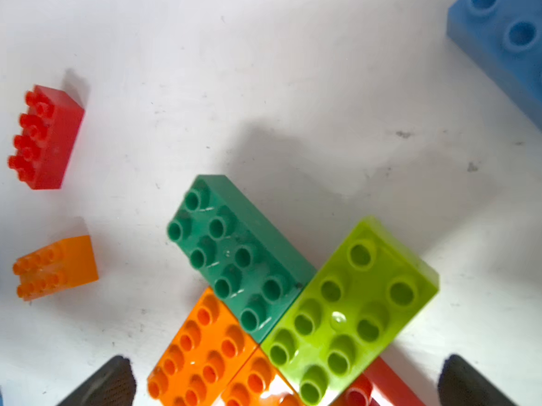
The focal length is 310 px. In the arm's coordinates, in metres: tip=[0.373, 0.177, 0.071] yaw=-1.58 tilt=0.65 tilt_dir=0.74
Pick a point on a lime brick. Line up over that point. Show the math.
Lime brick: at (349, 304)
Spot straight below the gripper: (314, 342)
Gap right in the picture ≈ 0.014 m
Gap up in the picture ≈ 0.015 m
Picture right, in the arm's axes = (cos(yaw), sin(yaw)) = (cos(-1.58), sin(-1.58)) = (-0.009, -1.000)
Picture up, in the arm's axes = (-sin(yaw), cos(yaw)) = (1.000, -0.009)
Move = gap right × picture right + gap up × picture up = 0.014 × (-0.009, -1.000) + 0.015 × (1.000, -0.009) = (0.015, -0.014) m
Target = tip + move = (0.373, 0.177) + (0.015, -0.014) = (0.388, 0.163) m
Length of the move = √(0.015² + (-0.014)²) = 0.021 m
Lined up already (within 0.02 m)? 0.021 ≥ 0.02, so no
